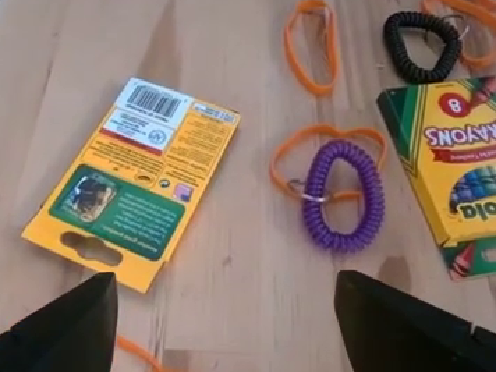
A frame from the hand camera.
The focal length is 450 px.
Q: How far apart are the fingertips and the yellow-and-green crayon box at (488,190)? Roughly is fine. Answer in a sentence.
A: The straight-line distance between the gripper tips and the yellow-and-green crayon box at (488,190) is 0.19m.
